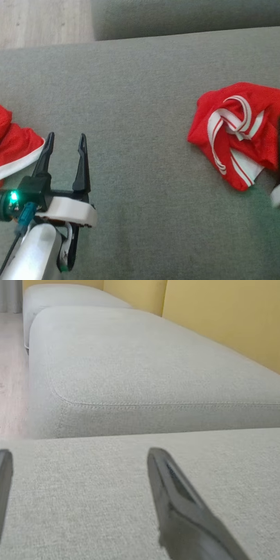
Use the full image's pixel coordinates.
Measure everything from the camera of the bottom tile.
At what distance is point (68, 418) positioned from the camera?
572 millimetres

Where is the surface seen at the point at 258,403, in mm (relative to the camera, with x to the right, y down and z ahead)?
(216, -30, 680)

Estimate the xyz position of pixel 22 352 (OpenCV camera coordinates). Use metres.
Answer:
(-0.703, -0.410, 1.969)

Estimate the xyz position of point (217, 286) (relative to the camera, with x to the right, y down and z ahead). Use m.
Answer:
(0.248, -0.438, 1.186)

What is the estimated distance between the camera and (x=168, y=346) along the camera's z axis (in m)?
0.884

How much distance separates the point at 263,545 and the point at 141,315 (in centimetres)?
122.9

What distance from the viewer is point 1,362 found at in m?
1.773

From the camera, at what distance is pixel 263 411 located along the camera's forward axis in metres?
0.681

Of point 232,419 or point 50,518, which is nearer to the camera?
point 50,518

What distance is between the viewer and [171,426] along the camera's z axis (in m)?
0.615

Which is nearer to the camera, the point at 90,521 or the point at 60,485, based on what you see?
the point at 90,521

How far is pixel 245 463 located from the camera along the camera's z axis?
36.2 cm

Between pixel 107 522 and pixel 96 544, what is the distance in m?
0.024

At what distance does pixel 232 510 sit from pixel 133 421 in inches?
13.04

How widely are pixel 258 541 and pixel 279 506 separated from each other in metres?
0.054

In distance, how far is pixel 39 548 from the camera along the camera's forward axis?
214 mm

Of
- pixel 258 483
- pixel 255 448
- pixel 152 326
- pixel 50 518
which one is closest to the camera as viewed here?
pixel 50 518

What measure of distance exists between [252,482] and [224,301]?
0.936 metres

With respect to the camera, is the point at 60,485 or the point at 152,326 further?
the point at 152,326

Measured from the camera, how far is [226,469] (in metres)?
0.345

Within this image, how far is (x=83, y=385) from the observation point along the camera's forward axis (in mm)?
616

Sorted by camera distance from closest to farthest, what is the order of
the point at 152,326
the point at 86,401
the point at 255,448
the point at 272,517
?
the point at 272,517 → the point at 255,448 → the point at 86,401 → the point at 152,326

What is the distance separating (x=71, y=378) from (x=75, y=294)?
4.838 feet
